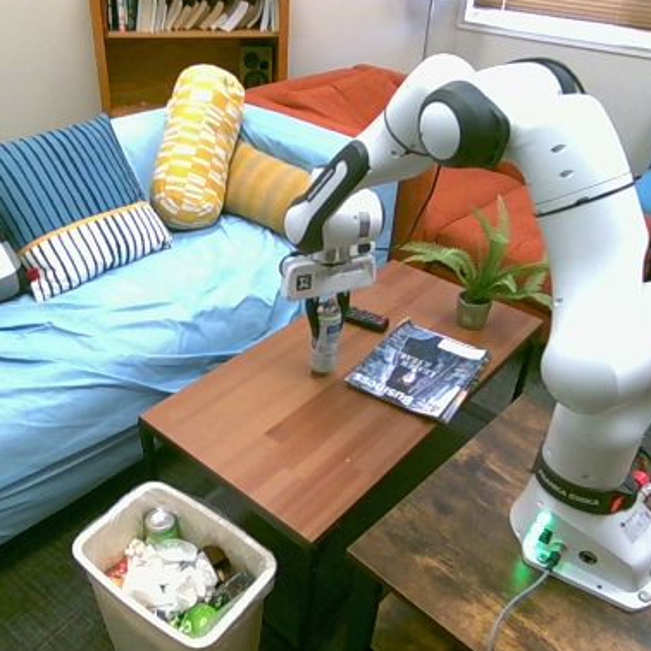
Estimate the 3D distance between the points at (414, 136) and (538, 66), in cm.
18.1
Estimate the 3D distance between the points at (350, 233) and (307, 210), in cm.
9.2
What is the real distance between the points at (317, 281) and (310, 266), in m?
0.04
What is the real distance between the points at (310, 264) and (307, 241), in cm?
16.0
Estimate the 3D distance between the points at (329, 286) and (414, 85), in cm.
49.3
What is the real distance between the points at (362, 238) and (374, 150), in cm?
21.7
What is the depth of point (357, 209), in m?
1.17
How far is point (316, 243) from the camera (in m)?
1.14
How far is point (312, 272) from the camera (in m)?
1.31
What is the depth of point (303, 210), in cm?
113.0
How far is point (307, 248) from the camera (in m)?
1.16
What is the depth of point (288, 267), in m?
1.29
